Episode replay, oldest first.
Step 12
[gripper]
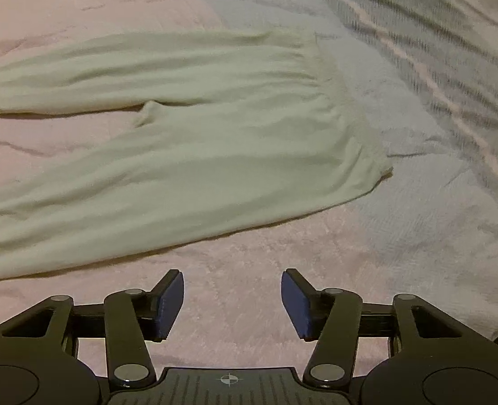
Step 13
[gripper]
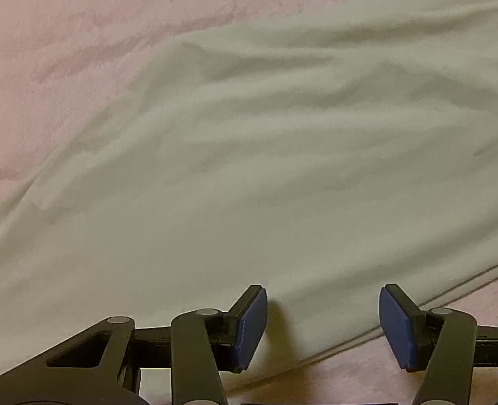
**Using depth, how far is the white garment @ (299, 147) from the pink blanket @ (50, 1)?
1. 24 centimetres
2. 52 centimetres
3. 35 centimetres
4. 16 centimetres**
3

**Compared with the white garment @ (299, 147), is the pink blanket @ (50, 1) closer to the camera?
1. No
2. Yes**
1

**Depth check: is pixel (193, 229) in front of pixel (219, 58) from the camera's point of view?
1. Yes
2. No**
1

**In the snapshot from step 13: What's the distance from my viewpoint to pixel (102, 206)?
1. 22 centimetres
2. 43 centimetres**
1

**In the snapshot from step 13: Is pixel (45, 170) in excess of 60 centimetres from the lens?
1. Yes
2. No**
2

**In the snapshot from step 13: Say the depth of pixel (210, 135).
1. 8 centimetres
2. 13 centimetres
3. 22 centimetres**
3

